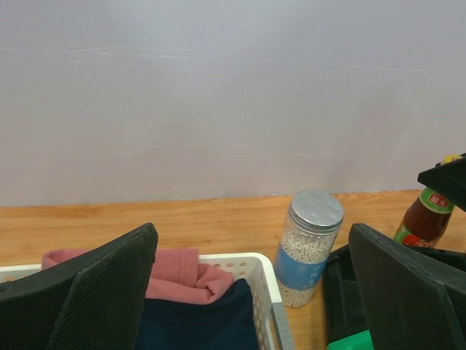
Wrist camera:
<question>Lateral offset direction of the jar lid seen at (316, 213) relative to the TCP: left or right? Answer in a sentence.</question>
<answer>Pretty sure it's right.</answer>
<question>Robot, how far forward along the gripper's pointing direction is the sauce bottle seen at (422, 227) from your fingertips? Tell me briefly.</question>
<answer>About 5.9 in along the axis.</answer>
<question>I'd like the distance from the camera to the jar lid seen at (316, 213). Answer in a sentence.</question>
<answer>The depth is 13.4 in.</answer>
